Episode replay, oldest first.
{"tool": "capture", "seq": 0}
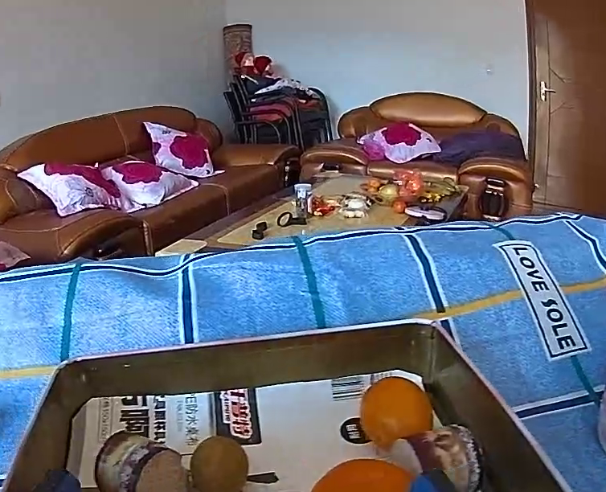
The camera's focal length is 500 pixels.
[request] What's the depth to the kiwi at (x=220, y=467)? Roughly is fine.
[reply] Approximately 7 in
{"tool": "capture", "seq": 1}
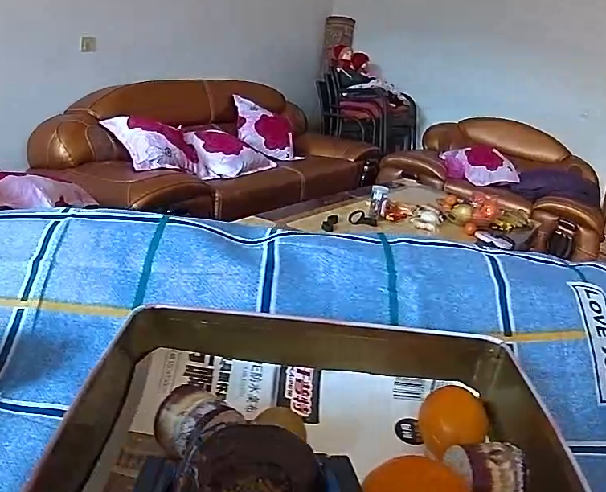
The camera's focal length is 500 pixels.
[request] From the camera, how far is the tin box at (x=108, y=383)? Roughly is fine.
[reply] Approximately 8 in
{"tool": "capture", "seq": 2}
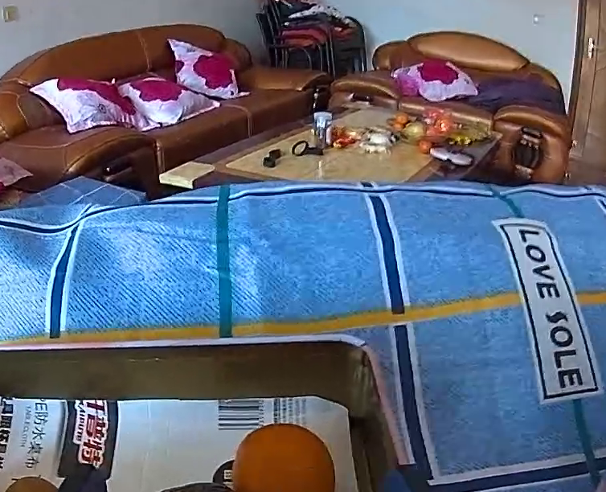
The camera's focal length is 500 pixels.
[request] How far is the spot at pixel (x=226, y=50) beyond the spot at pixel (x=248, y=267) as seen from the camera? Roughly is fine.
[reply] Approximately 117 in
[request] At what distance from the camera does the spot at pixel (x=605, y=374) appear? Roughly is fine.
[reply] Approximately 8 in
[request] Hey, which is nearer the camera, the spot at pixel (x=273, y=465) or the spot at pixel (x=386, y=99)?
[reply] The spot at pixel (x=273, y=465)
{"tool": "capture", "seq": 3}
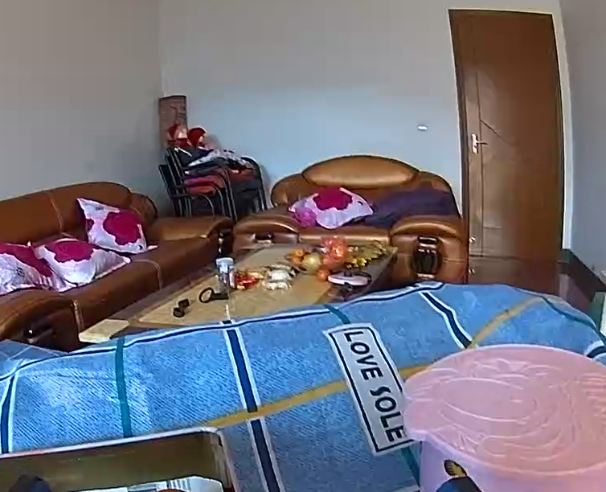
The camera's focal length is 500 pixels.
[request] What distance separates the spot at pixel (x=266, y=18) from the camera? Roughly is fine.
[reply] Approximately 160 in
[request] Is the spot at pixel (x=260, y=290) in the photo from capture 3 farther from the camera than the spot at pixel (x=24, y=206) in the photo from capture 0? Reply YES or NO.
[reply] NO
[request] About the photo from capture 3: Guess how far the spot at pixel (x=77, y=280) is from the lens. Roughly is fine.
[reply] Approximately 87 in
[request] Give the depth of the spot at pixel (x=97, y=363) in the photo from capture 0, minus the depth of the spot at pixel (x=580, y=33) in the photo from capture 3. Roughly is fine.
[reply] -114 in
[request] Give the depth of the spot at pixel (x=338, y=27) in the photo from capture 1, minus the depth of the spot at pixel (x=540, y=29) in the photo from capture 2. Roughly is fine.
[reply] 37 in
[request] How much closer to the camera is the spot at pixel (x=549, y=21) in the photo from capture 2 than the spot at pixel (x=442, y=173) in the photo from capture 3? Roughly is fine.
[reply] 30 in
